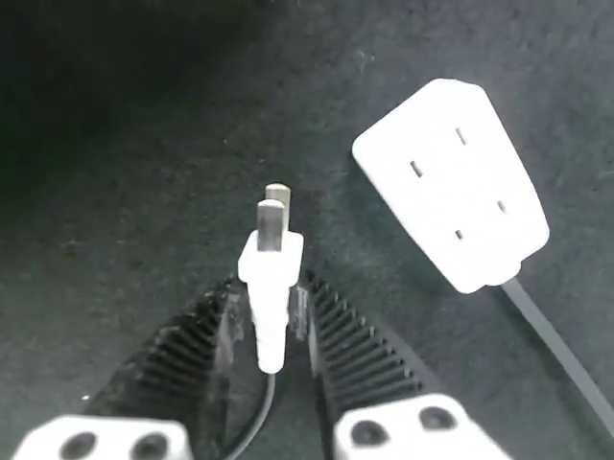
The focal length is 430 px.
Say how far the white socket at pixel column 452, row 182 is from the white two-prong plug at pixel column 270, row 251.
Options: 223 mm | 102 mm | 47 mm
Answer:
47 mm
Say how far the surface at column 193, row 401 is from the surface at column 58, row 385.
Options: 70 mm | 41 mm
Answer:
70 mm
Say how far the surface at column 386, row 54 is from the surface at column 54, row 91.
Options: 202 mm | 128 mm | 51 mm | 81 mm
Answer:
81 mm
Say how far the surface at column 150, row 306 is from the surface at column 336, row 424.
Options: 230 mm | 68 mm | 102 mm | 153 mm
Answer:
68 mm
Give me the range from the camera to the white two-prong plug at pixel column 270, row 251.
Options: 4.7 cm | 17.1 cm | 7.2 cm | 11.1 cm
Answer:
11.1 cm
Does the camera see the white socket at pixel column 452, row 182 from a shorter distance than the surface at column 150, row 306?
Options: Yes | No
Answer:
Yes
